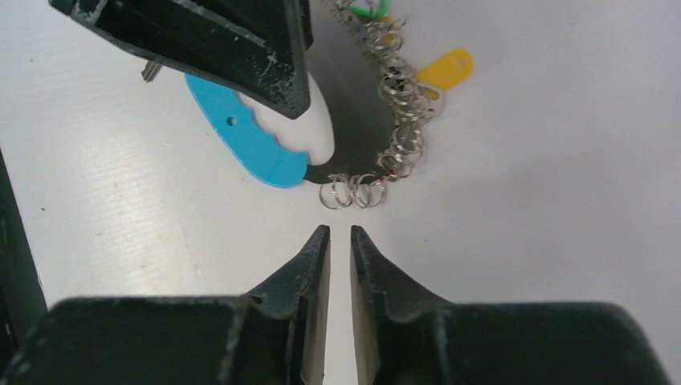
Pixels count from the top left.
Question: Which would a vertical shutter slit moving right-to-left across the frame expose last, the blue segment or the yellow tag at x=447, y=71?
Answer: the blue segment

Question: Measuring sideways from the yellow tag at x=447, y=71, which edge of the frame, left or right, could a ruler reach only in the longest distance?
Answer: left

Question: If a wipe transition reveals the image starting from the left edge, is the gripper revealed before or after the blue segment?
Answer: after

Question: Tearing strips off a print of this image starting at its bottom, which of the yellow tag at x=447, y=71 or the blue segment is torn away first?
Answer: the blue segment

